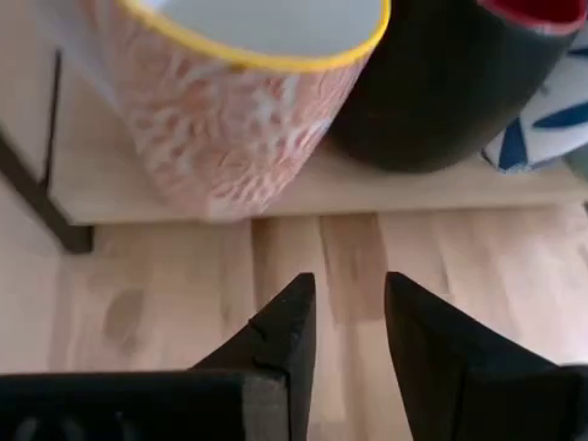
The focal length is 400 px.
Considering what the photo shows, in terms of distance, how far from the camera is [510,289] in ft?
0.89

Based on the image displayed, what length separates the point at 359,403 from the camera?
210 millimetres

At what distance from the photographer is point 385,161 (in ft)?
0.67

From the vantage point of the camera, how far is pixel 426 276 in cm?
25.9

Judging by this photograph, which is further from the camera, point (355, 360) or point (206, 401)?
point (355, 360)

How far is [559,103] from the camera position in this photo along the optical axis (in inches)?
7.69

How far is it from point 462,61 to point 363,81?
42mm

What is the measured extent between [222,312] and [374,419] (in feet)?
0.32

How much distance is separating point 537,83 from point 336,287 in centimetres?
14.7

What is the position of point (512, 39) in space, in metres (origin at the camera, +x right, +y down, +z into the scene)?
(0.077, -0.064, 0.135)

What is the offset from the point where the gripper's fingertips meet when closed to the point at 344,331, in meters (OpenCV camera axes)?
(0.012, 0.045, 0.119)

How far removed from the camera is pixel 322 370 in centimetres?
21.3

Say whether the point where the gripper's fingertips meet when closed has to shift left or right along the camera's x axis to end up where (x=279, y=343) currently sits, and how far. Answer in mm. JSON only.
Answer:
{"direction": "left", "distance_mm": 19}

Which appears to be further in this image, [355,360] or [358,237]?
[358,237]

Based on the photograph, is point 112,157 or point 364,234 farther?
point 364,234

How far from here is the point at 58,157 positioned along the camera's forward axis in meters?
0.18

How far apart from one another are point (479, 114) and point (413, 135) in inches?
1.15

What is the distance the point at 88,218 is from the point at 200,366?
14.2 centimetres

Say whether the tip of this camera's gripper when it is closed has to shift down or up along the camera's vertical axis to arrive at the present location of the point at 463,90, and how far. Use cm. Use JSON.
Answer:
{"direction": "up", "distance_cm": 7.1}

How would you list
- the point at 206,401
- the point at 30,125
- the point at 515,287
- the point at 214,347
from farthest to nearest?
1. the point at 515,287
2. the point at 30,125
3. the point at 214,347
4. the point at 206,401

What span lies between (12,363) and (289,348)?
0.571 feet

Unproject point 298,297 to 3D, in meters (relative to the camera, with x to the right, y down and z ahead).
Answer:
(0.001, 0.017, 0.087)

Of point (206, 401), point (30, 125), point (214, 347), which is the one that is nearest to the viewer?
point (206, 401)

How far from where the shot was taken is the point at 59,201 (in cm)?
17.1

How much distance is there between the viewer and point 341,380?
0.21 meters

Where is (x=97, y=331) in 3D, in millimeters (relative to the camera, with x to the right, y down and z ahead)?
(-94, 53, 195)

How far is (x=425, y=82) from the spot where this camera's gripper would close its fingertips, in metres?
0.10
